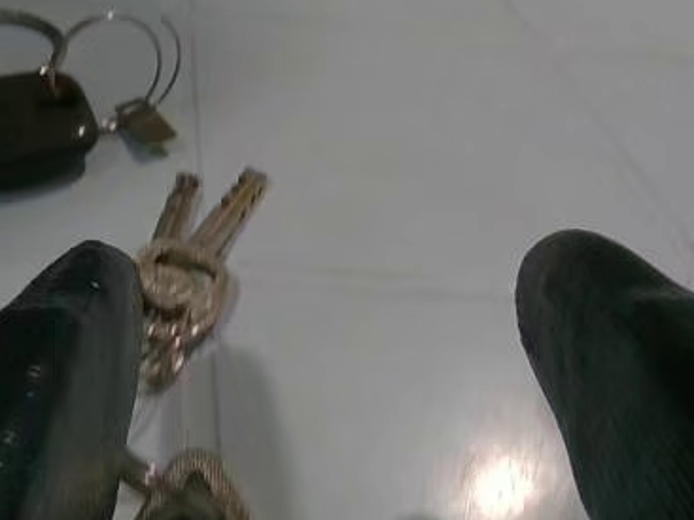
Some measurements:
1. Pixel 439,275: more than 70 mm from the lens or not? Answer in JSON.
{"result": true}
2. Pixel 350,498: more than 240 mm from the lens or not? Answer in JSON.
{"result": false}
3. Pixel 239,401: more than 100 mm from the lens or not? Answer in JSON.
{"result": true}
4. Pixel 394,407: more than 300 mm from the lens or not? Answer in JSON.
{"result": false}
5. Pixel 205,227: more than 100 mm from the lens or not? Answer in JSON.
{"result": true}
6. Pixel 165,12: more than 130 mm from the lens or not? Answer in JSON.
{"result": true}
